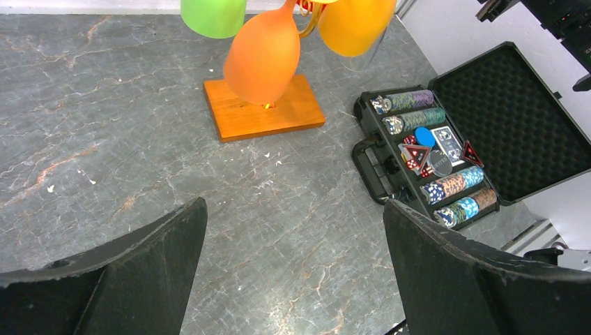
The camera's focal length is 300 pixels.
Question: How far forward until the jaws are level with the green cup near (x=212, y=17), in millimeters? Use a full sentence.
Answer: The approach depth from the fingertips to the green cup near (x=212, y=17) is about 294 millimeters.

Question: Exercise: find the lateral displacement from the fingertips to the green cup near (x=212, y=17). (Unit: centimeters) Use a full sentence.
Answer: The lateral shift required before the jaws line up with the green cup near (x=212, y=17) is 10.3 centimeters left.

